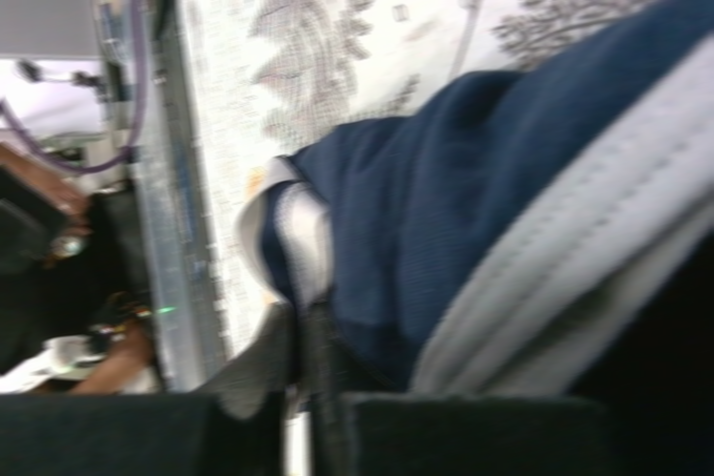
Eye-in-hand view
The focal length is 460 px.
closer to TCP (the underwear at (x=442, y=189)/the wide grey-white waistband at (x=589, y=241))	The underwear
